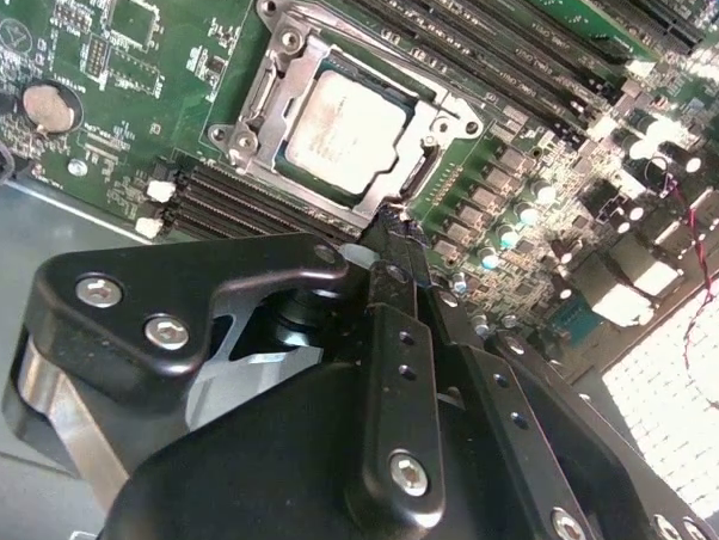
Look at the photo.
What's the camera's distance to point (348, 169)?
I'd say 0.205 metres.

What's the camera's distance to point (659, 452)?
I'd say 0.191 metres.

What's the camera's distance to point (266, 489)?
I'd say 0.059 metres.

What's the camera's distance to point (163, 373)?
I'd say 0.065 metres.

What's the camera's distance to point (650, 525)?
I'd say 0.075 metres.

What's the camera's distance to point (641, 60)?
I'd say 0.165 metres.

